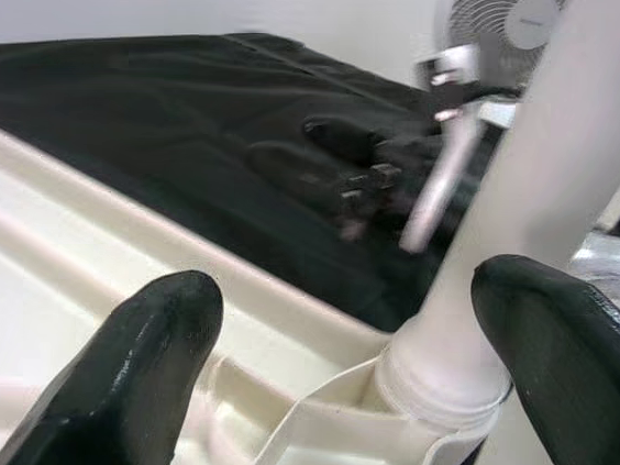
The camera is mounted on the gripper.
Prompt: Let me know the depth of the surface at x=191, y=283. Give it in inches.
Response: about 3.5 in

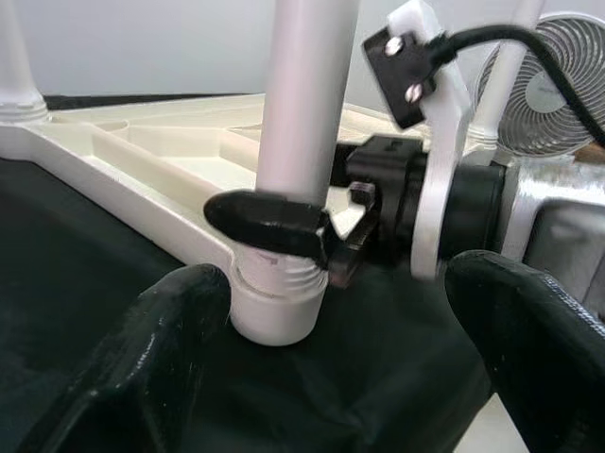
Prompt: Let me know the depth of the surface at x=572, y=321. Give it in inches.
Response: about 2.5 in

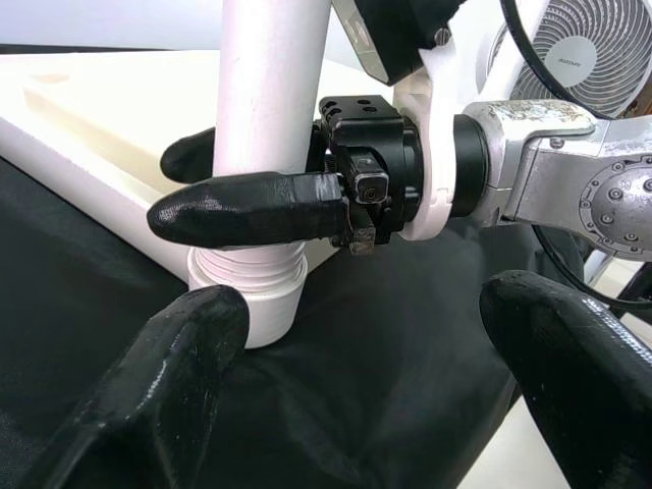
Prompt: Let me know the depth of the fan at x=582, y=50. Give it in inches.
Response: about 23.5 in

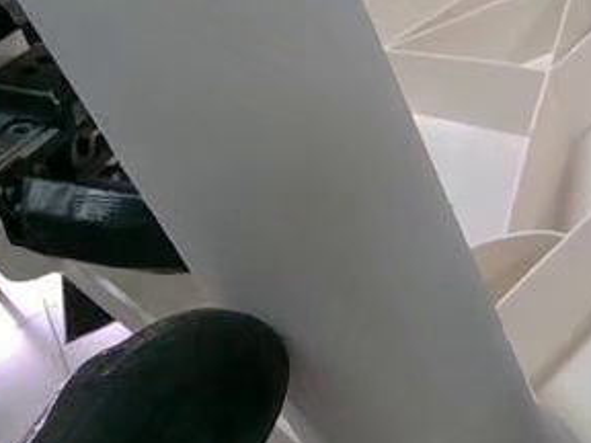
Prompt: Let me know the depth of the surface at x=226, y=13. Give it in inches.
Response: about 3.3 in

